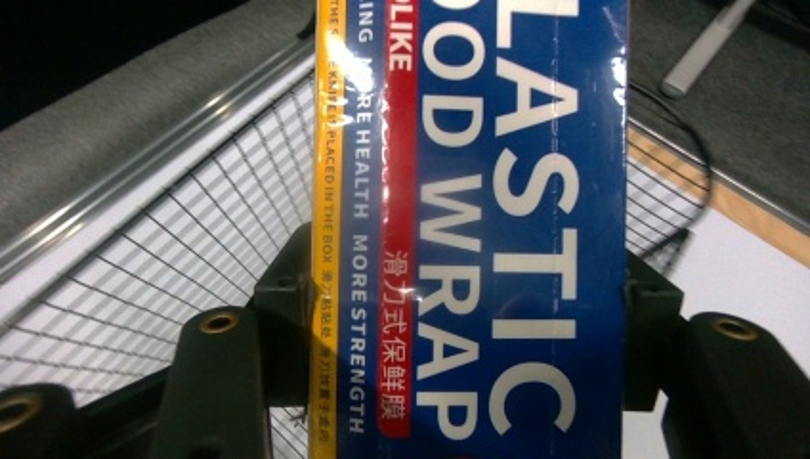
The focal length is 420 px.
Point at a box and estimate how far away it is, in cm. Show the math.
Position in the image: (468, 213)
Edge pixels: (313, 228), (623, 230)
Size in pixels = √((623 − 313)² + (230 − 228)²) = 310 px
Actual size ≈ 4.7 cm
Depth = focal length × actual size / size in pixels = 420 × 4.7 / 310 = 6.4 cm
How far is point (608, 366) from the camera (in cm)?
6.3
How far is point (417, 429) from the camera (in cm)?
6.4
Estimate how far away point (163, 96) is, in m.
1.10
